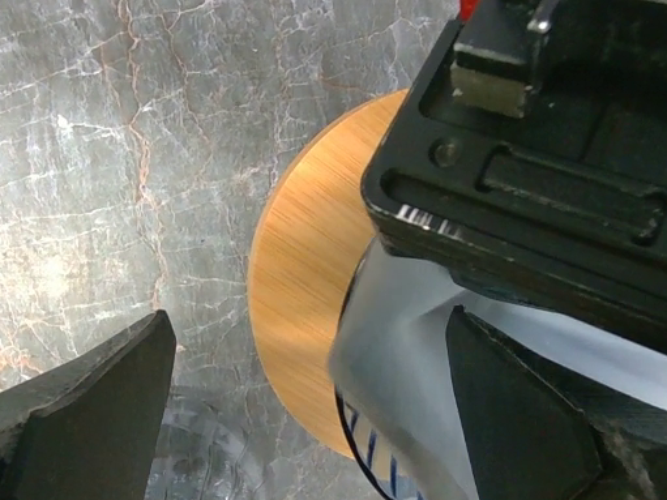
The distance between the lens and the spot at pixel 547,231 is 6.7 cm.
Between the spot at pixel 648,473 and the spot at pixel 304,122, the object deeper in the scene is the spot at pixel 304,122.
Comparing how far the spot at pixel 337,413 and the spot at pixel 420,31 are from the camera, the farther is the spot at pixel 420,31.
